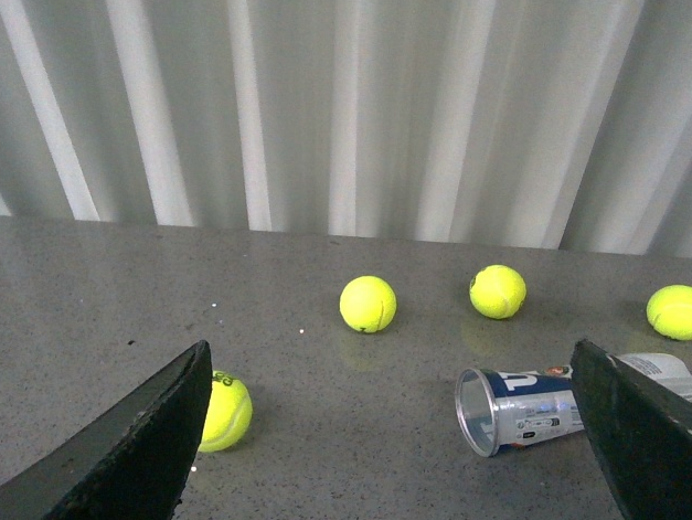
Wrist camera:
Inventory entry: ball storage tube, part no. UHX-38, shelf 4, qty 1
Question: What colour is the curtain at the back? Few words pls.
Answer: Light grey

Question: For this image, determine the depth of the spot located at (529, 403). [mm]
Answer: approximately 365 millimetres

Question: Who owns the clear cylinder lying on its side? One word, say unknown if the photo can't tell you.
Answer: Unknown

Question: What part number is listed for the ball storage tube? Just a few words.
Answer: UHX-38

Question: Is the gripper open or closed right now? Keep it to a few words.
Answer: It's open

